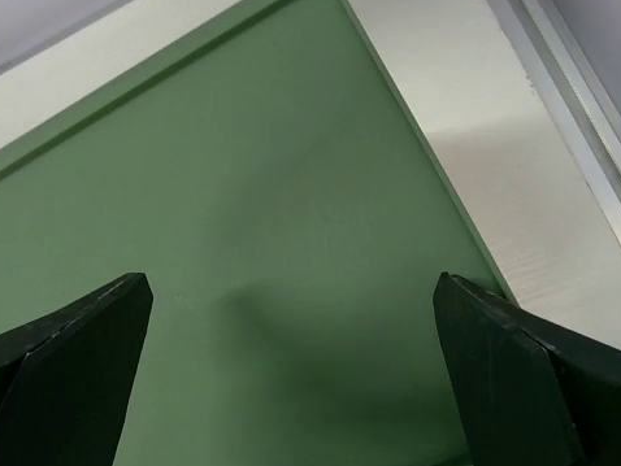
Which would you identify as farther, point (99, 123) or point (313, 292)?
point (99, 123)

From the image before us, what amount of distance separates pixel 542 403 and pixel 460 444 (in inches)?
2.66

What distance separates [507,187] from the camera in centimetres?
36.4

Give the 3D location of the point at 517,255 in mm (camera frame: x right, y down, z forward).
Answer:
(141, 15, 355)

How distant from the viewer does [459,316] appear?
128 millimetres

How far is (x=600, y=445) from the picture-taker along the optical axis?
7.0 cm

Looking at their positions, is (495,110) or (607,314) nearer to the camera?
(607,314)

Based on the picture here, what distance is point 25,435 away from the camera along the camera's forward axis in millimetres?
82

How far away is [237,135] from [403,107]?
58 mm

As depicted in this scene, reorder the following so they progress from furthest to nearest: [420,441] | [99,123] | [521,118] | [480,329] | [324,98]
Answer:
[521,118] > [99,123] > [324,98] > [420,441] > [480,329]

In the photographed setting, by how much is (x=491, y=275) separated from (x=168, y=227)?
0.356 ft

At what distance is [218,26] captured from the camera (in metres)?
0.185

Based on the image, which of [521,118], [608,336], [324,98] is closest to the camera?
[324,98]

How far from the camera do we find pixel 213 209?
17.8 centimetres

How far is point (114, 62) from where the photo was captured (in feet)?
1.530

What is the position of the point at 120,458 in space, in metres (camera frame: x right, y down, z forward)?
(-0.065, 0.077, 0.173)

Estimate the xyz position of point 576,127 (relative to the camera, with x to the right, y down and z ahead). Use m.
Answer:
(0.189, -0.075, 0.367)

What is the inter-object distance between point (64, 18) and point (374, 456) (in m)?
0.511

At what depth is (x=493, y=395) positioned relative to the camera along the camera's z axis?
10.7cm

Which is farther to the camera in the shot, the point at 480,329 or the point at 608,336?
the point at 608,336

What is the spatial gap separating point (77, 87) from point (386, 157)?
1.348 ft

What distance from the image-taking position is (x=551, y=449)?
0.084 m

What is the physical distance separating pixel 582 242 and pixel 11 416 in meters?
0.353
